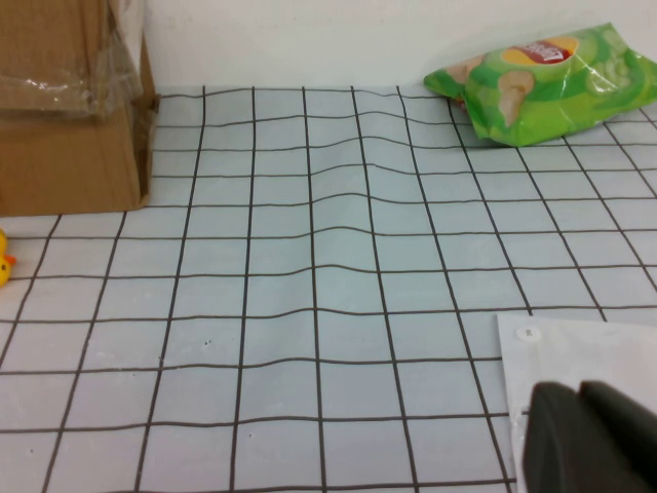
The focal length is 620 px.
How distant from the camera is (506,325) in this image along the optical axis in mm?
441

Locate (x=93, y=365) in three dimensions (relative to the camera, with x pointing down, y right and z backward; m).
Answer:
(0.067, -0.149, -0.402)

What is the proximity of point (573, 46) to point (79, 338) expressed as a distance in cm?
49.3

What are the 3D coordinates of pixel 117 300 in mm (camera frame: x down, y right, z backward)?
(29, -148, -443)

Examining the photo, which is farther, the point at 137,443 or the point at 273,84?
the point at 273,84

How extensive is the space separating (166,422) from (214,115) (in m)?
0.345

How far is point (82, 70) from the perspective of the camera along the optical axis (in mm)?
401

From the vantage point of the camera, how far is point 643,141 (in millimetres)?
624

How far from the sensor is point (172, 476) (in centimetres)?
35.2

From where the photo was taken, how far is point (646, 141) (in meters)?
0.624

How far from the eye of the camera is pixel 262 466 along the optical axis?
1.173 feet

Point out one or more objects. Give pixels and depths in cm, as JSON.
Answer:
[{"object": "large box", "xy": [62, 135], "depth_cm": 44.1}, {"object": "white sheet", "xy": [585, 344], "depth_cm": 43.2}]

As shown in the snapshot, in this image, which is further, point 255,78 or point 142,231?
point 255,78

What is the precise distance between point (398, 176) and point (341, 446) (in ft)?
0.901

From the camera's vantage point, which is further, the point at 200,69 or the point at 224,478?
the point at 200,69

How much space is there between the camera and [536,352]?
424mm

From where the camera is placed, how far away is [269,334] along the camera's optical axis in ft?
1.397

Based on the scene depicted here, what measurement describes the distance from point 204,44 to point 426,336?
0.378 meters
